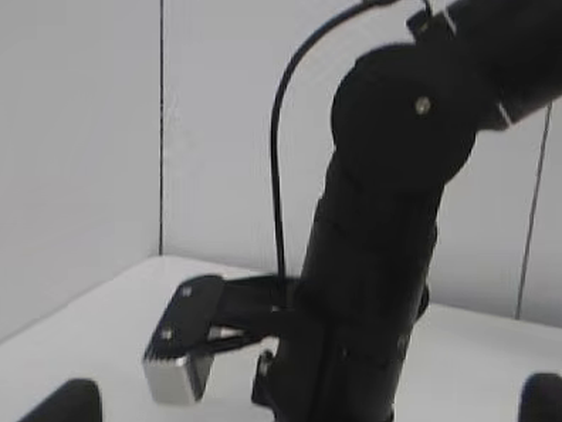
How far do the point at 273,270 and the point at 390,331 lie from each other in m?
0.474

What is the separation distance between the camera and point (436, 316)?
25.76 inches

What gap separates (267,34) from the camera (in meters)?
0.700

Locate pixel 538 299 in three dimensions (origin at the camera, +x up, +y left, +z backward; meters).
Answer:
(-0.085, -0.249, -0.672)

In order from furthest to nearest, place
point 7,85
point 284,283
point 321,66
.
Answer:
1. point 321,66
2. point 7,85
3. point 284,283

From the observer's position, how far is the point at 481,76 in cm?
27.2

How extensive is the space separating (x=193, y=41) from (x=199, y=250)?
22.9cm

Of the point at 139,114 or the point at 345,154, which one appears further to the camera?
the point at 139,114

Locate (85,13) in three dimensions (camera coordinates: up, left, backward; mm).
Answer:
(171, 169, -613)

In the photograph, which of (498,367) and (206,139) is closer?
(498,367)

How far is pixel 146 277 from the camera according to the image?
2.338 ft

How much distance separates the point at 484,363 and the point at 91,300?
357 mm

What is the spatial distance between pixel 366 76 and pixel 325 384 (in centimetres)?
13.3

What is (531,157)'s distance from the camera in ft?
2.100

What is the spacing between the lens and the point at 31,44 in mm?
555

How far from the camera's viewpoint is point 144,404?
49.7 centimetres

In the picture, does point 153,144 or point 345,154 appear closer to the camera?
point 345,154

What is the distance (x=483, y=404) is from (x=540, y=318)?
0.197 m

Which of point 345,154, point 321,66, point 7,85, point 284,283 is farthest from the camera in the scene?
point 321,66

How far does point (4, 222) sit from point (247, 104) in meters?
0.277

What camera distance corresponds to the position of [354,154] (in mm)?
279

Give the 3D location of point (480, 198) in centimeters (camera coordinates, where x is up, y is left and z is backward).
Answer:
(1.2, -19.1, -66.5)

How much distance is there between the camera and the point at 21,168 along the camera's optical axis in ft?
1.858
